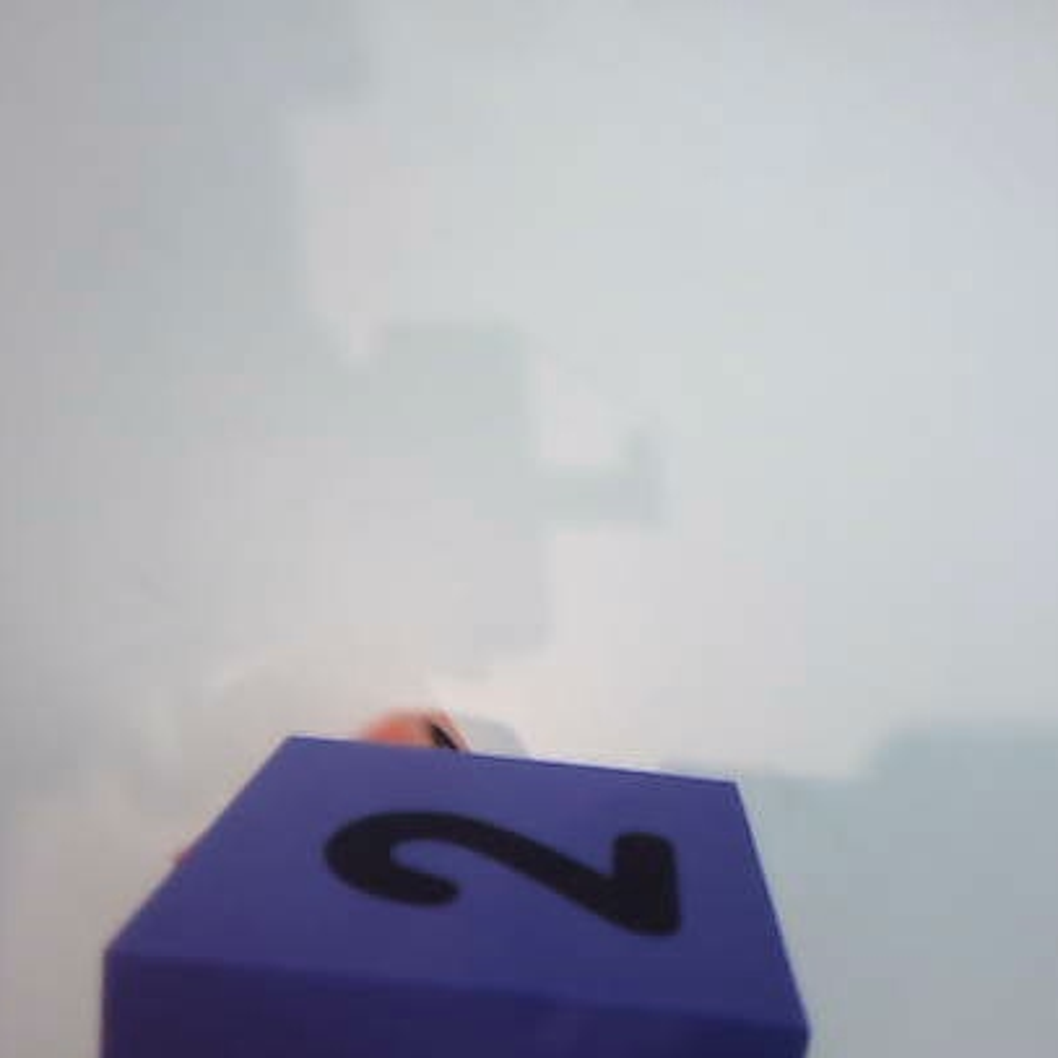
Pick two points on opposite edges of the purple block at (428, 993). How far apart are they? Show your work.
Real span ≈ 5.0 cm
Endpoints: (105, 993), (794, 993)
Apparent span = 794 - 105 = 689 px
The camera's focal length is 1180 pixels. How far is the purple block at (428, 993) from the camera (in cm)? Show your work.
Distance = focal length * real span / apparent span = 1180 * 5.0 / 689 = 8.6 cm
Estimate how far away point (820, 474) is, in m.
0.26
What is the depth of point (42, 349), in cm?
27.6
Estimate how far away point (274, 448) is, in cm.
26.9
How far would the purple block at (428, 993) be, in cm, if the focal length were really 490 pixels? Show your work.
Distance = focal length * real span / apparent span = 490 * 5.0 / 689 = 3.6 cm
